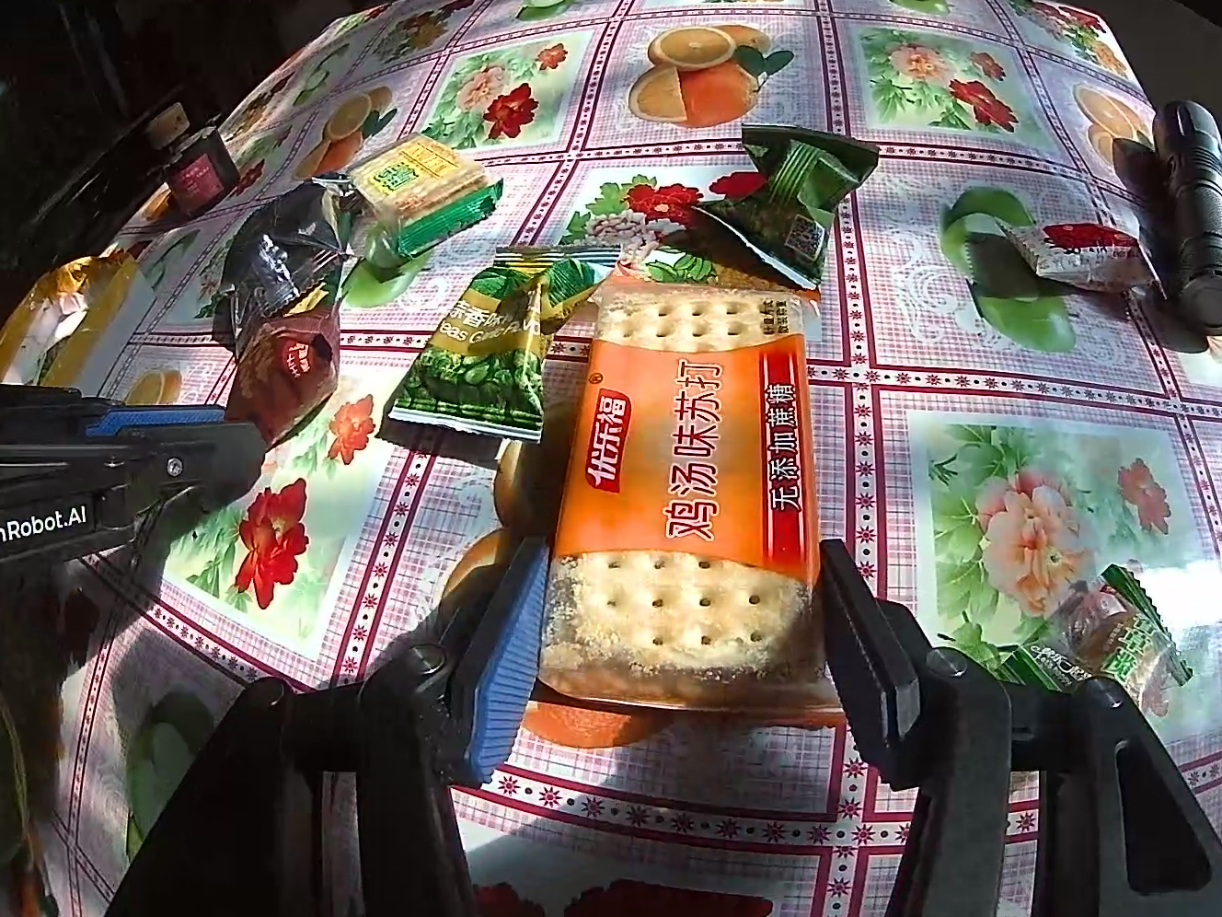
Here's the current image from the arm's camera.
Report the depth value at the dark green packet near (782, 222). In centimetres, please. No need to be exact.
19 cm.
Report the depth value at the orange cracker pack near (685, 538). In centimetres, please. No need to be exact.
11 cm.
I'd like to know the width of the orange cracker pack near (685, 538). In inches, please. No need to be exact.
2 in.
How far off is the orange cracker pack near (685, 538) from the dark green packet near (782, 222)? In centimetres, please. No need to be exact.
12 cm.
